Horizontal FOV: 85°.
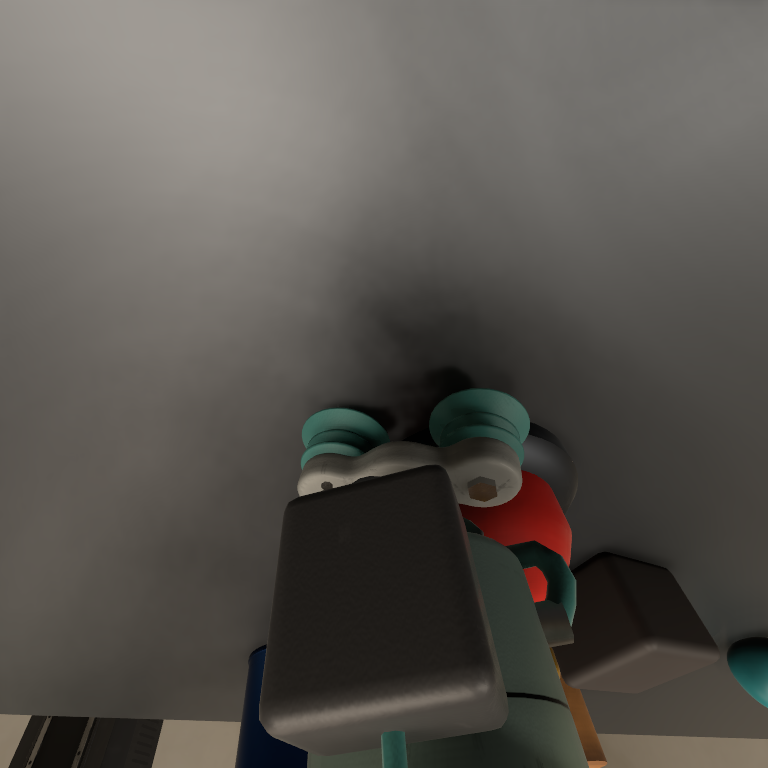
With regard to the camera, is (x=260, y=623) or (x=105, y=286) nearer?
(x=105, y=286)

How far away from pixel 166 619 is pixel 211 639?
3.7cm

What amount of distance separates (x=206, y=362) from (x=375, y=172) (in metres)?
0.075

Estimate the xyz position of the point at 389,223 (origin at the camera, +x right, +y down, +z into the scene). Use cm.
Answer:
(0.1, -4.2, 10.9)

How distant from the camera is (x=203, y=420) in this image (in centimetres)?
14.6

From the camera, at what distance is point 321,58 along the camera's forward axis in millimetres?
86

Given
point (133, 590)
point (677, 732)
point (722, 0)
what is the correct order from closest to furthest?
point (722, 0), point (133, 590), point (677, 732)

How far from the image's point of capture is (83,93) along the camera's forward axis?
8.7 cm

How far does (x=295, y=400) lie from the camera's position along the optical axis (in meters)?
0.144

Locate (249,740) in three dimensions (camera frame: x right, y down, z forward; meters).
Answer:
(-0.076, 0.201, 0.237)

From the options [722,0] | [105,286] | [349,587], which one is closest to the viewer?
[349,587]

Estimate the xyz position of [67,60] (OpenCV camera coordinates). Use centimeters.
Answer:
(-6.3, -6.4, 8.3)

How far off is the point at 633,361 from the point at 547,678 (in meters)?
0.109

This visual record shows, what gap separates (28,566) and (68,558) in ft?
0.065

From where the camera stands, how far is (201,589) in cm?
22.0

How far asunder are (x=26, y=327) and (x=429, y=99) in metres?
0.123

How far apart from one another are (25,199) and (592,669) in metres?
0.288

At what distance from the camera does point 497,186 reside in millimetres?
105

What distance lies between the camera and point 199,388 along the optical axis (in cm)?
13.7

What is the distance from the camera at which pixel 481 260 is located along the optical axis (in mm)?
118

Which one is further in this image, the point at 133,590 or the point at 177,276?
the point at 133,590

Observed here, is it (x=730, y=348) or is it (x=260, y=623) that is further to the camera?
(x=260, y=623)

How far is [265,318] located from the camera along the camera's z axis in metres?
0.123
